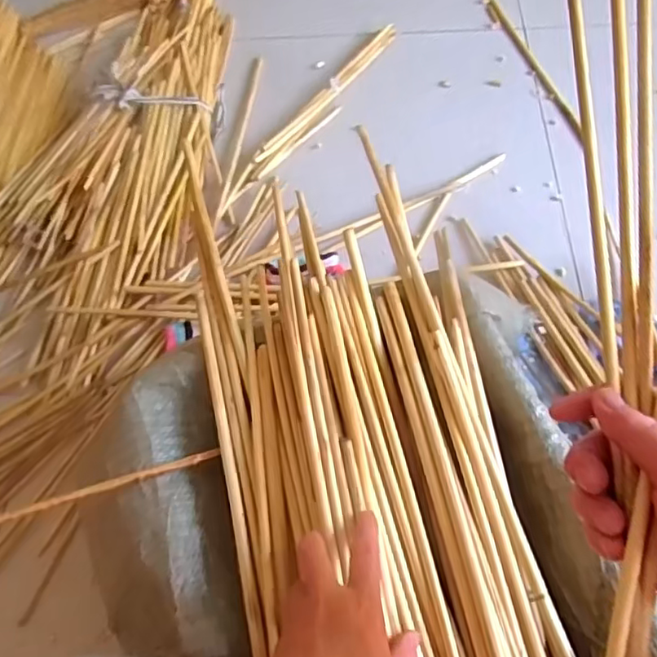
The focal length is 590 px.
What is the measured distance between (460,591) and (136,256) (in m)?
0.709

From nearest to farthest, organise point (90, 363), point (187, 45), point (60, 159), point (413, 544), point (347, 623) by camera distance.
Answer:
1. point (347, 623)
2. point (413, 544)
3. point (90, 363)
4. point (60, 159)
5. point (187, 45)

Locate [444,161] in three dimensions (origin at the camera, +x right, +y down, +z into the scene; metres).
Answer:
(0.225, -0.323, 1.142)

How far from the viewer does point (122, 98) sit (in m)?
1.042

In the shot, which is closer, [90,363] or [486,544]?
[486,544]

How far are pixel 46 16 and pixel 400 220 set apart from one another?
1.108 meters

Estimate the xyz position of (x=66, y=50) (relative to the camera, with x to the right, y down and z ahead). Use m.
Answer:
(-0.546, -0.580, 1.229)

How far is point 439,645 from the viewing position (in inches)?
16.20

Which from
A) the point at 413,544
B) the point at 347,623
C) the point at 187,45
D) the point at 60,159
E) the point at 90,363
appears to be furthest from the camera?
the point at 187,45

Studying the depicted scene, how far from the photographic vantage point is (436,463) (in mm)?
471

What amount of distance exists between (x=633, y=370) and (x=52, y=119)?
3.791ft

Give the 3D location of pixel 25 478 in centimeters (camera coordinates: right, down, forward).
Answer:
(-40.8, 20.1, 79.4)

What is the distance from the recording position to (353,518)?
0.436 m

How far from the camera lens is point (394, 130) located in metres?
1.119

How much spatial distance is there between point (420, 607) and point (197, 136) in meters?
0.847

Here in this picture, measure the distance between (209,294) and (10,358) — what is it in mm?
501

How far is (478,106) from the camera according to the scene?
3.655 ft

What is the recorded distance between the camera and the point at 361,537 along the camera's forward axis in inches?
15.65

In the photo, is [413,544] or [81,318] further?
[81,318]

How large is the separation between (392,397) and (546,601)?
0.639 feet

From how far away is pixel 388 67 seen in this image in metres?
1.099

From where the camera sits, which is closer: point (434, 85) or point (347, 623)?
point (347, 623)

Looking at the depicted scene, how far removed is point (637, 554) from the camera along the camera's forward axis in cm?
26.5
